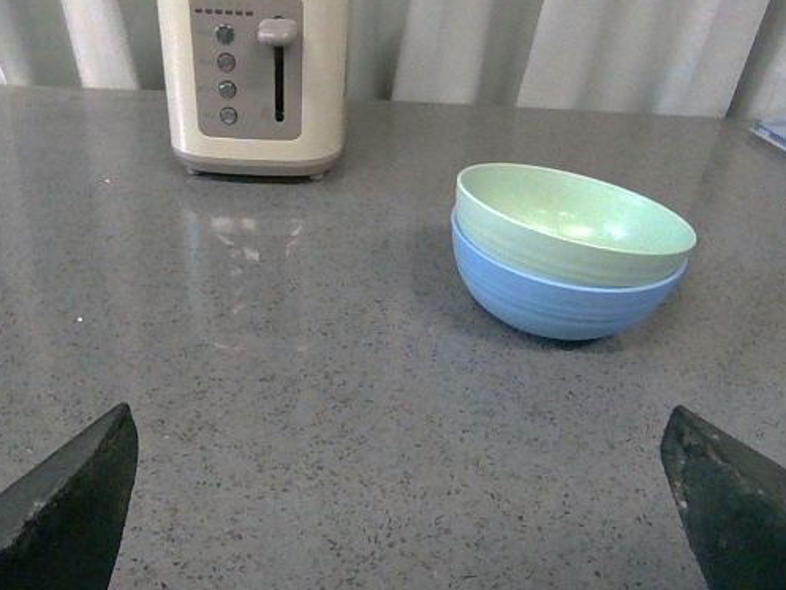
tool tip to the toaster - 44.2 centimetres
